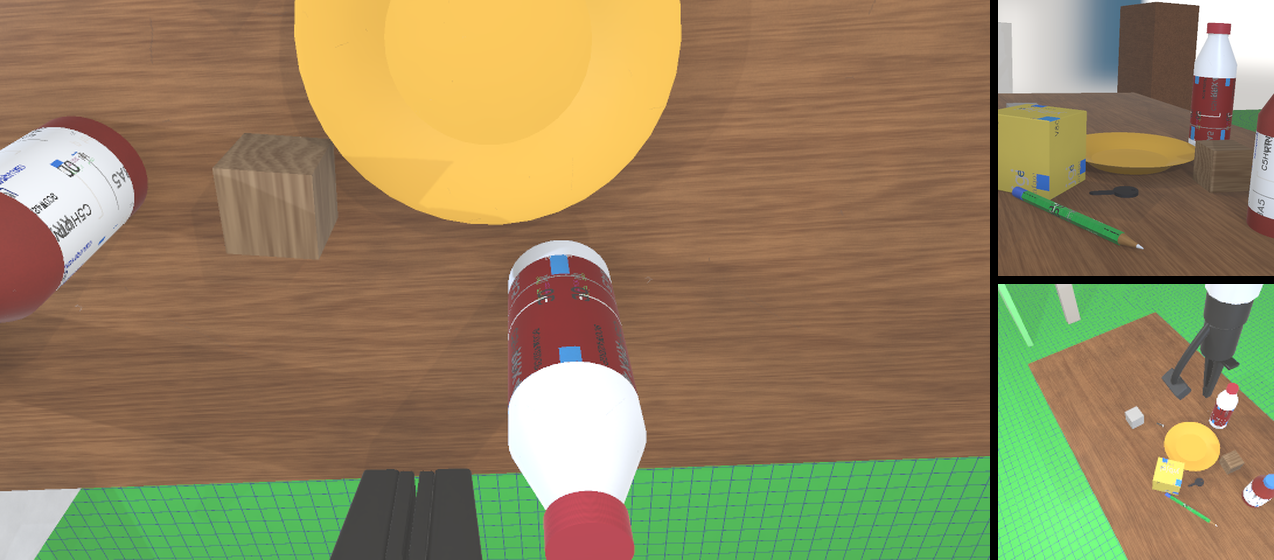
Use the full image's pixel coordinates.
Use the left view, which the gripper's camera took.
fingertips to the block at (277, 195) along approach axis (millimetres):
217
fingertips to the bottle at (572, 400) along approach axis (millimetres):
141
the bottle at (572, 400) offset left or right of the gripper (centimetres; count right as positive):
3.8
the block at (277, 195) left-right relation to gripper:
left
